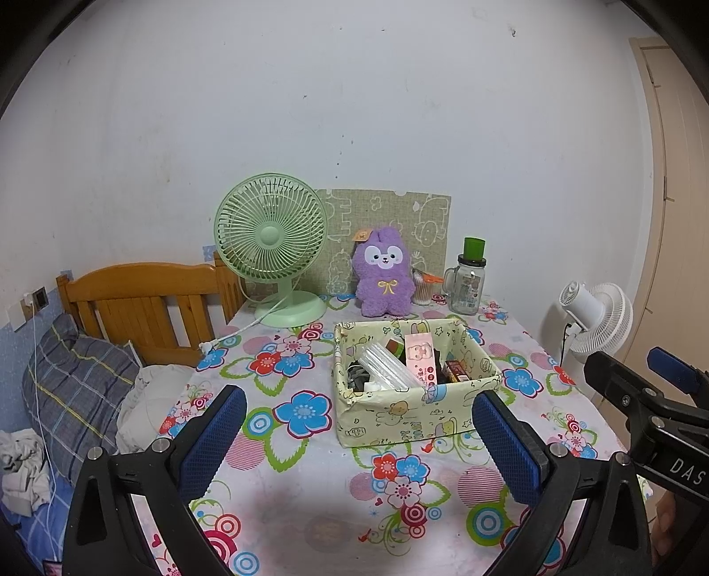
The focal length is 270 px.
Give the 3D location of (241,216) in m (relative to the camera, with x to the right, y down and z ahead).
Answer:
(-0.209, -0.169, 0.441)

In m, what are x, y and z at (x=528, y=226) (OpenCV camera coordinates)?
(0.526, -0.259, 0.693)

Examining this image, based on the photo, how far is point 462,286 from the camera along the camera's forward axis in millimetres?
628

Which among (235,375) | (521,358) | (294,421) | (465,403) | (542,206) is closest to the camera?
(465,403)

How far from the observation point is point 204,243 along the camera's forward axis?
669 millimetres

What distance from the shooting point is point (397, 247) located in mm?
647

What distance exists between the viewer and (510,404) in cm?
36.5

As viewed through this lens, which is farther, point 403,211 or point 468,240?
point 403,211

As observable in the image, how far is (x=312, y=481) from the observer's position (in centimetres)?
26.5

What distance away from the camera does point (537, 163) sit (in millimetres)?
606

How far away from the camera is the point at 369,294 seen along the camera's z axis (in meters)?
0.620

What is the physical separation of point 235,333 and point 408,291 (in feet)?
1.327

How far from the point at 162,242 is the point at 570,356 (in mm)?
1571

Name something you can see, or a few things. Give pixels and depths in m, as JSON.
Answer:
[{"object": "upright plush", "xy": [384, 278], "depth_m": 0.617}, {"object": "box", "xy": [417, 414], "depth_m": 0.283}, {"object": "worktop", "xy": [319, 510], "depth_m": 0.230}]

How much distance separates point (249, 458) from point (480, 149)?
33.18 inches

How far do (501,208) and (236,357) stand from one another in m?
0.777

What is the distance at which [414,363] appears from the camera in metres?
0.364

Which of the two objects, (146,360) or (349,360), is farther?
(146,360)
